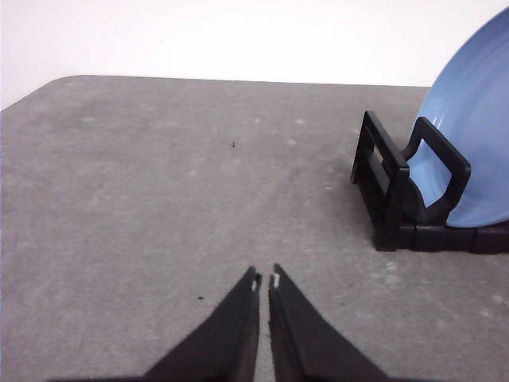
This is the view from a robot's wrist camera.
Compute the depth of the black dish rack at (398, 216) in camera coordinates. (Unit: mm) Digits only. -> 291
